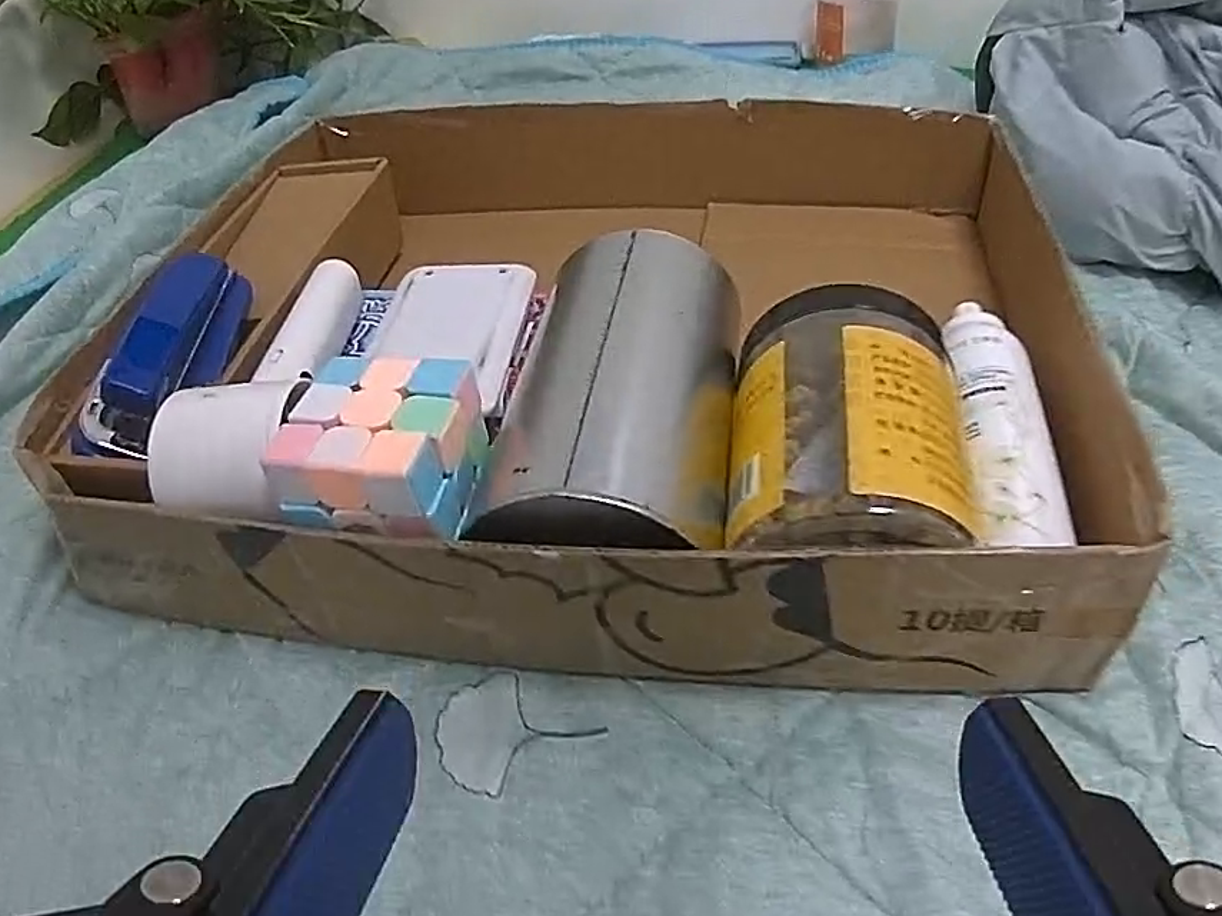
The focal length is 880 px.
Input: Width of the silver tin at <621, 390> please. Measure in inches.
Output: Roughly 2.9 in.
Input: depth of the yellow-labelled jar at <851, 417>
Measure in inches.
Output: Roughly 10.5 in.
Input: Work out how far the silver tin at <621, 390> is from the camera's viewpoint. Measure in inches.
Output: Roughly 11.1 in.
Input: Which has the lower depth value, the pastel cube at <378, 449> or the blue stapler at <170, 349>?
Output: The pastel cube.
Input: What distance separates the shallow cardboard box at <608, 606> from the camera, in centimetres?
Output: Roughly 27.1 cm.
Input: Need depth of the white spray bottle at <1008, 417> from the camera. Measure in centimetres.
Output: Roughly 32.0 cm.
